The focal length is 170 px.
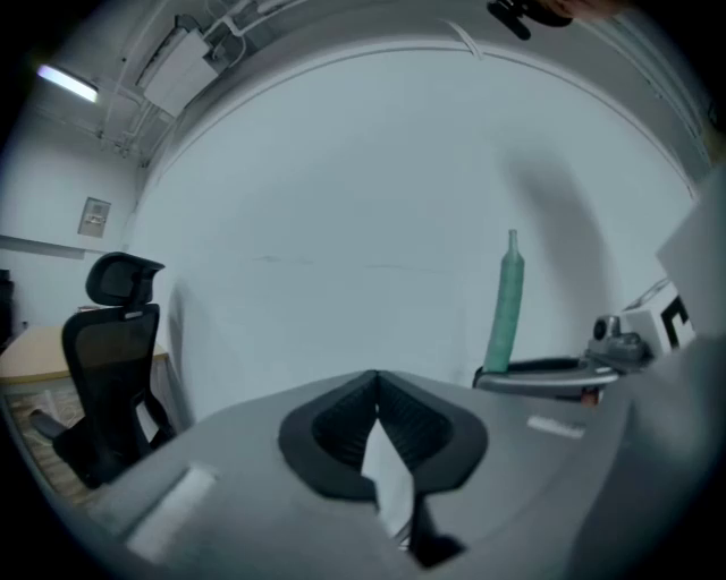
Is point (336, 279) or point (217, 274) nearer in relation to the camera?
point (336, 279)

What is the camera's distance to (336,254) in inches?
13.70

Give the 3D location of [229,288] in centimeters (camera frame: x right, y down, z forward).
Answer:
(-39.9, -0.1, 41.7)

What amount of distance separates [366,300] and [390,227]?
0.153 m

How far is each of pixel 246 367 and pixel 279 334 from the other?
17.0 cm

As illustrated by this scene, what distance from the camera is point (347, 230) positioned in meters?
0.345

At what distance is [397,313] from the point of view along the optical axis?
0.318 metres

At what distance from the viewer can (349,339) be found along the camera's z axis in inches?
13.19

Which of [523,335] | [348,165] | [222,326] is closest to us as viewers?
[523,335]

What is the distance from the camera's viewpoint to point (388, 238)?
32.6 centimetres

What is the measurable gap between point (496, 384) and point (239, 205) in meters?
0.678

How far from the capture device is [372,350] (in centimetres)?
32.5

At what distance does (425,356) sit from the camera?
1.013 feet

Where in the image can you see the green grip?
(505, 305)

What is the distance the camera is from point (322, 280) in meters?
0.352

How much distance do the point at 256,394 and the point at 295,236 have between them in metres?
0.443

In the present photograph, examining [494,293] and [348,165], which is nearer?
[494,293]

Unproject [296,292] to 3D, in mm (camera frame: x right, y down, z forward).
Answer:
(-159, 9, 365)
